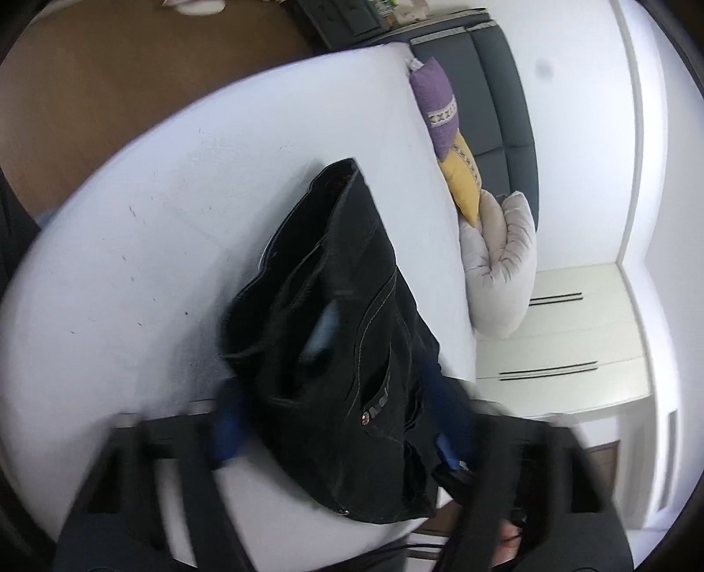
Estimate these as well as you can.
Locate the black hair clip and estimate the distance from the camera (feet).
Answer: I can't see the black hair clip here.
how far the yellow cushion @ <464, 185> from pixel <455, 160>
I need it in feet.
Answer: Straight line: 0.4 ft.
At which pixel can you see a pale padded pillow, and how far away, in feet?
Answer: <502, 273>, 3.9 ft
